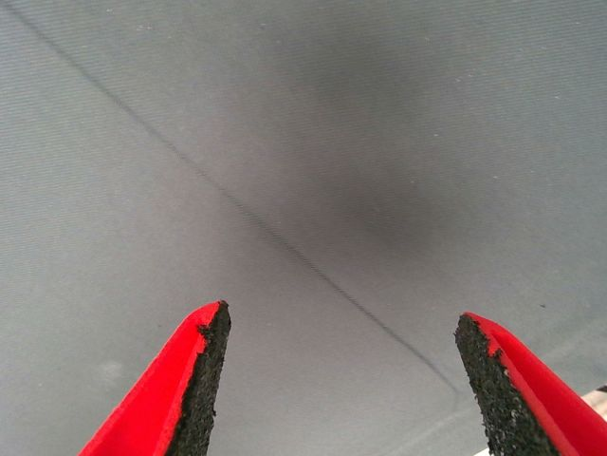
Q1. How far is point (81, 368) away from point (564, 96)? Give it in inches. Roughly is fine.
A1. 10 inches

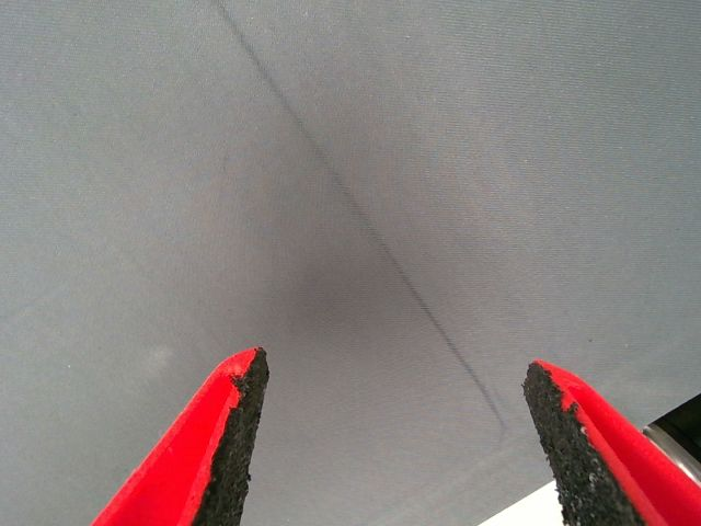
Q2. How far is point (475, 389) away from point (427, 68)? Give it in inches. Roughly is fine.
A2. 7 inches

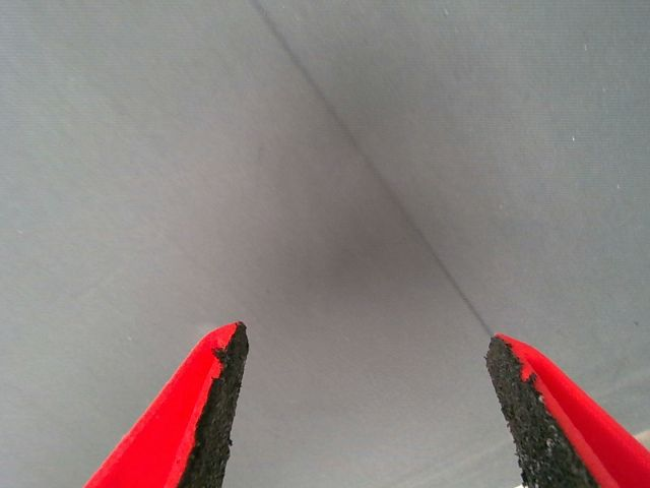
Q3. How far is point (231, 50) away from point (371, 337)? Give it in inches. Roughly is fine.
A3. 6 inches

